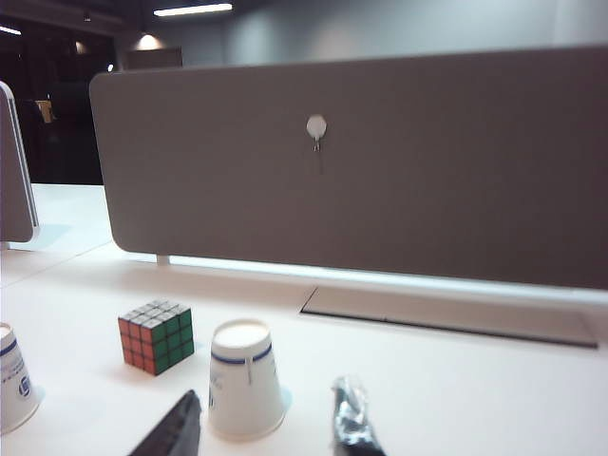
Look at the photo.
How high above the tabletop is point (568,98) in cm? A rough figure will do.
28
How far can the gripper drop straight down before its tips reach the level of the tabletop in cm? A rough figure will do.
22
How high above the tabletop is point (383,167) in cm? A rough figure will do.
19
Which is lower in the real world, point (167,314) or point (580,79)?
point (167,314)
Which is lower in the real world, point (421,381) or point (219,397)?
point (421,381)
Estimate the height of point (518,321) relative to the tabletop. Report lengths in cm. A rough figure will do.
0
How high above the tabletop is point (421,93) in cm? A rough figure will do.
30
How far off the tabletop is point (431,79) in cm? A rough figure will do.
31
